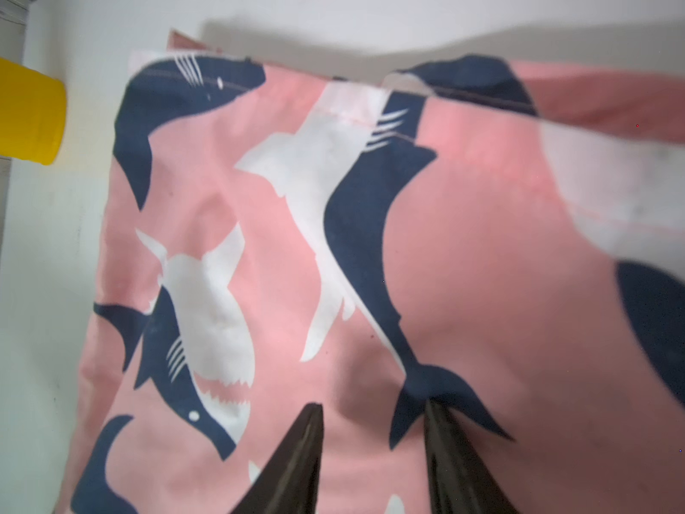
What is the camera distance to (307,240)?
0.10 metres

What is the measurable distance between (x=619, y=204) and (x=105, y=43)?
0.36 m

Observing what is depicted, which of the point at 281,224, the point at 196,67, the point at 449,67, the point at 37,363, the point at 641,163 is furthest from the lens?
the point at 37,363

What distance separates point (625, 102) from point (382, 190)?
0.200 feet

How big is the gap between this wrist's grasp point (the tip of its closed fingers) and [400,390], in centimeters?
1.4

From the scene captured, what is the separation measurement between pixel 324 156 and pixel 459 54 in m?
0.05

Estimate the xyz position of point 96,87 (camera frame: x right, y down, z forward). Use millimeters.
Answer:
(-208, -135, 264)

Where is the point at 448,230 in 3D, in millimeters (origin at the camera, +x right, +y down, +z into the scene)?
(31, -7, 80)

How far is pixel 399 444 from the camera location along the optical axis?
0.10 m

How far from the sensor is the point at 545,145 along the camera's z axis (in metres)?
0.06

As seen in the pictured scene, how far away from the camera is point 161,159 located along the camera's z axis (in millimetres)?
154

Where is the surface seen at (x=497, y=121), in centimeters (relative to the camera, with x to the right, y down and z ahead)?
(4.0, -3.2, 7.0)

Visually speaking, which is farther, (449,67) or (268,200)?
(268,200)

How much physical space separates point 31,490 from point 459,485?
0.41 meters

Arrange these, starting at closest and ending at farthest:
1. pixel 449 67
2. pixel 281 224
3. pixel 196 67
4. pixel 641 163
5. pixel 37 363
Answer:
pixel 641 163 → pixel 449 67 → pixel 281 224 → pixel 196 67 → pixel 37 363

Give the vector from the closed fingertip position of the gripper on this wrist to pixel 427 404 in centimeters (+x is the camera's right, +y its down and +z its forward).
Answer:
(1.8, -0.7, -0.6)

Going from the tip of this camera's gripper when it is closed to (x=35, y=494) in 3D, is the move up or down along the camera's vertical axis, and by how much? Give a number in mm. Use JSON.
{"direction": "down", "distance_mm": 148}

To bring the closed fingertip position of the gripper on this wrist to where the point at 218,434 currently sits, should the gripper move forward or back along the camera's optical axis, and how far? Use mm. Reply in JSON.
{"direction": "forward", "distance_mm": 43}

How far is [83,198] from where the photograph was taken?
272 mm

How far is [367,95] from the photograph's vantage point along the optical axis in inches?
3.61

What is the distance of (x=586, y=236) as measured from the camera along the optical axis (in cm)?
6.2

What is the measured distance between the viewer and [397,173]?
0.09 m

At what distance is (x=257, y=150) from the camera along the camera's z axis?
4.57 inches

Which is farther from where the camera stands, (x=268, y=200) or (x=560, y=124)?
(x=268, y=200)

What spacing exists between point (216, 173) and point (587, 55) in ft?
0.43

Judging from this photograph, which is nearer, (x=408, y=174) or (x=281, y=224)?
(x=408, y=174)

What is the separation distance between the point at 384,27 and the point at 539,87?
5.3cm
